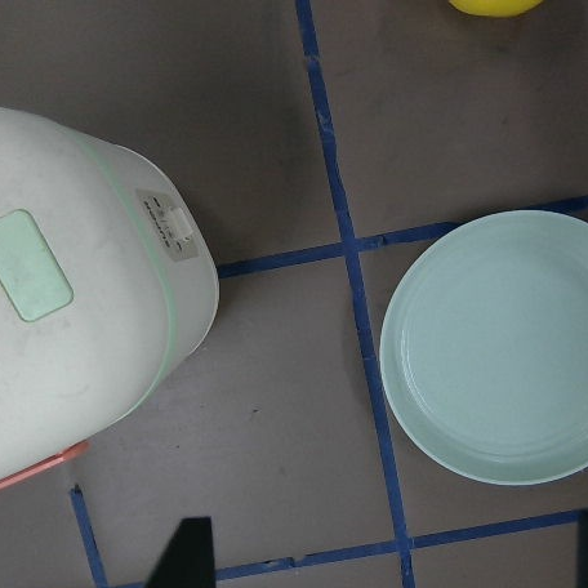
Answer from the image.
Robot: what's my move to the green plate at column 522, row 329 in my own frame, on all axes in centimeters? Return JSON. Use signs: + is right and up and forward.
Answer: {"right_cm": 11.7, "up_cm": 1.7, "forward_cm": 28.3}
